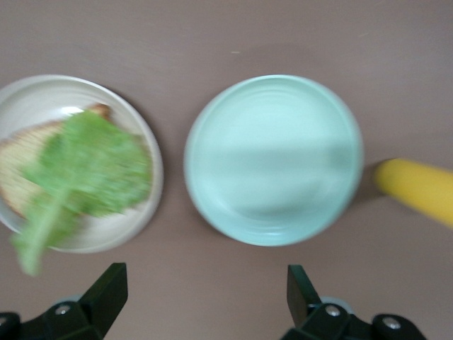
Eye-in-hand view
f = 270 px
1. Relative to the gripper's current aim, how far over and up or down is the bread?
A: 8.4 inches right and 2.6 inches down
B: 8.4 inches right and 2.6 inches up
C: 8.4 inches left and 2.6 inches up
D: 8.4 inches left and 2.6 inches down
C
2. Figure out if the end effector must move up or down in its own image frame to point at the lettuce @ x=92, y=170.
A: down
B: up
B
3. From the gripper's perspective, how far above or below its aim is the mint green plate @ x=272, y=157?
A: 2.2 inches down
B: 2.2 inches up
B
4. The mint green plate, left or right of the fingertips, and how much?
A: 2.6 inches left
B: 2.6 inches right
B
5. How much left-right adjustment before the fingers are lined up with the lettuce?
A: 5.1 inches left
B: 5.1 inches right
A
